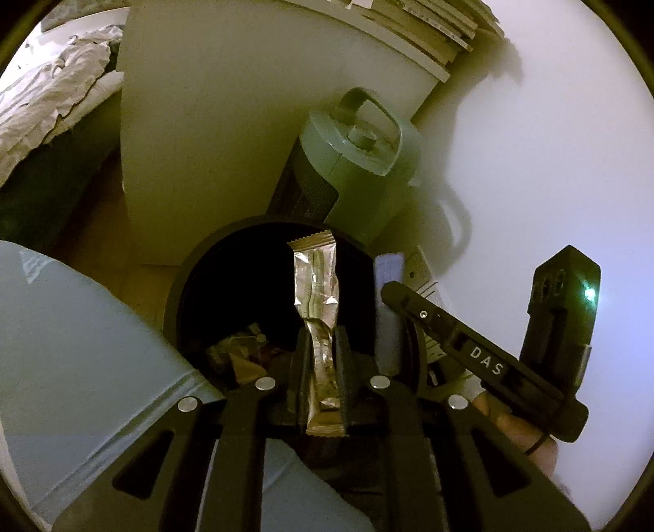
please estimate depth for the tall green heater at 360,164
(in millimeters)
281
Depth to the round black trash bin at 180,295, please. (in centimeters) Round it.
18
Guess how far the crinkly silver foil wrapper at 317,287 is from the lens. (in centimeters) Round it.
13
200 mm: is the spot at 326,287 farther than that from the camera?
No
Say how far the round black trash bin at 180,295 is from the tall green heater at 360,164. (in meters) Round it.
0.24
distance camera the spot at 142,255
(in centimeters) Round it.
60
